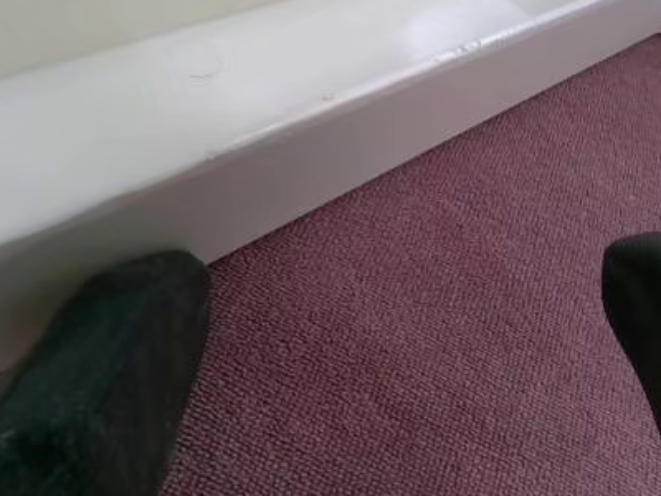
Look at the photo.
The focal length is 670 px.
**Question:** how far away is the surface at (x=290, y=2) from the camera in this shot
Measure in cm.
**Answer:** About 17.5 cm.

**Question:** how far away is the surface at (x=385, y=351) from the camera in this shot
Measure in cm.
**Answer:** About 12.8 cm.

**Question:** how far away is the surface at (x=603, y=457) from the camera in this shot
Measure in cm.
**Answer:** About 13.1 cm.

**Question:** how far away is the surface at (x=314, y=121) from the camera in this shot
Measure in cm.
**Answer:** About 9.6 cm.

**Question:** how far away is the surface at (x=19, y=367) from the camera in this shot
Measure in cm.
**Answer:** About 6.6 cm.

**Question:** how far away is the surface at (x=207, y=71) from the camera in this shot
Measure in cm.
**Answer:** About 14.7 cm.

